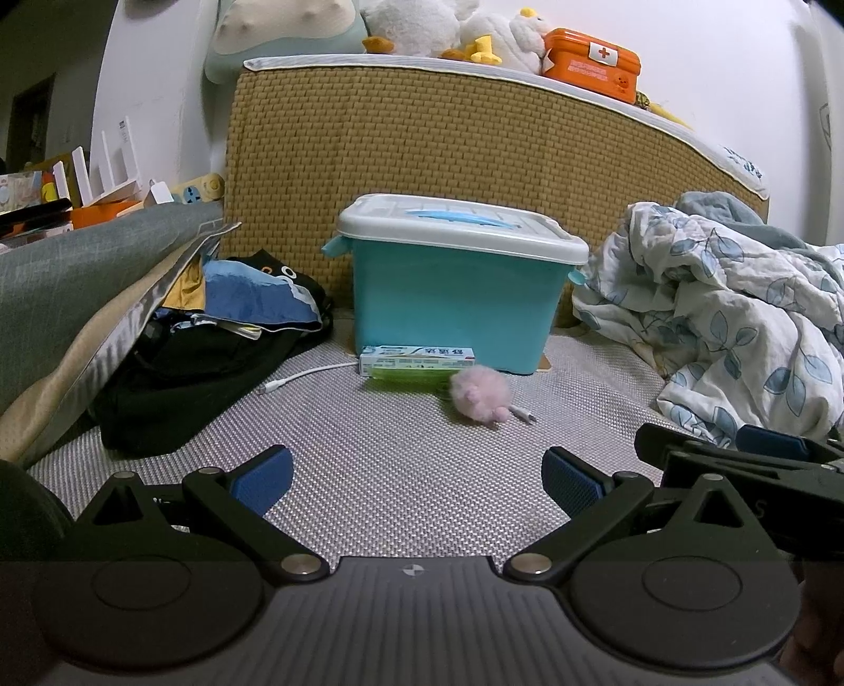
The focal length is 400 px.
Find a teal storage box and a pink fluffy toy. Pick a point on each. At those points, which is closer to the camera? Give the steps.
Teal storage box: pixel (443, 272), depth ≈ 39.3 cm
Pink fluffy toy: pixel (481, 394), depth ≈ 33.2 cm
Depths: 33.2 < 39.3
Closer to the camera: pink fluffy toy
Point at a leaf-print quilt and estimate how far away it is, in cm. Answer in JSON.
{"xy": [737, 320], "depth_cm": 32.7}
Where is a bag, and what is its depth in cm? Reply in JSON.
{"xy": [177, 374], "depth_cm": 31.8}
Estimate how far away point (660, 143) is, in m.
0.57
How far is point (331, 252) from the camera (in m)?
0.43
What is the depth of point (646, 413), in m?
0.36
